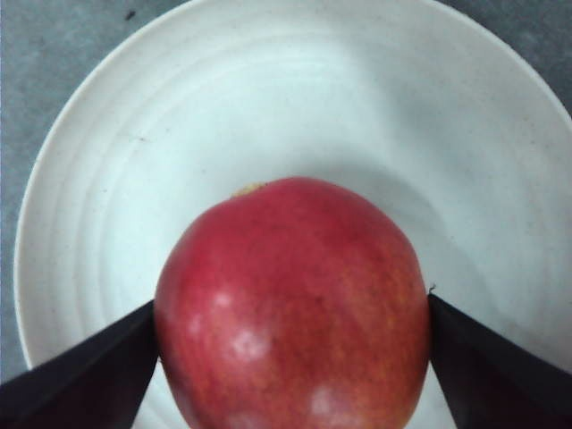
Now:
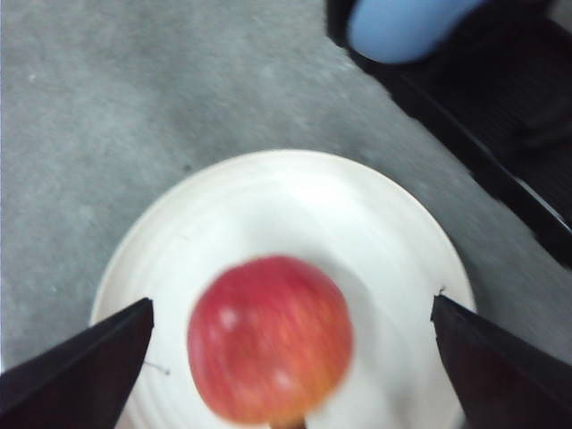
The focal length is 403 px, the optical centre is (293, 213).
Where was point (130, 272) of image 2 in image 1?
[61, 200]
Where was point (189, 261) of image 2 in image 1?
[154, 177]
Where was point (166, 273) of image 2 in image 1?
[121, 198]
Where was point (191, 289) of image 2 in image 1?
[162, 219]
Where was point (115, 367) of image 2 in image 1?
on the gripper
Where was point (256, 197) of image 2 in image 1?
[251, 67]
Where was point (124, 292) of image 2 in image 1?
[59, 232]
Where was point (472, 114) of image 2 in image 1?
out of view
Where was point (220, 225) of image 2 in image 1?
[195, 117]
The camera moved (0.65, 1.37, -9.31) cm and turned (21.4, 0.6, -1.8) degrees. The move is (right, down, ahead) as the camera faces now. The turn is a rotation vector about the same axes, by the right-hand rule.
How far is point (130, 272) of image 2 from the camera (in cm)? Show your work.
Match in image 1: (61, 200)
Lens distortion: small
With the camera's turn undone = (61, 200) rotated by (-21.4, -0.6, 1.8) degrees = (40, 348)
Disparity in x = 40 - 130 = -90 px
Pixels from centre = 40 - 293 = -253 px
Depth = (focal length · move right - pixels from centre · move ahead) / disparity = (403 · 0.65 - (-253) · (-9.31)) / (-90) = (261.95 - 2355.43) / (-90) = -2093.48 / (-90) = 23.3 cm
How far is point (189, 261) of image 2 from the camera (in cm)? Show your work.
Match in image 1: (154, 177)
Lens distortion: small
With the camera's turn undone = (154, 177) rotated by (-21.4, -0.6, 1.8) degrees = (143, 326)
Disparity in y = 326 - 261 = 65 px
Pixels from centre = 326 - 213 = 113 px
Depth = (focal length · move down - pixels from centre · move ahead) / disparity = (403 · 1.37 - 113 · (-9.31)) / 65 = (552.11 - (-1052.03)) / 65 = 1604.14 / 65 = 24.7 cm
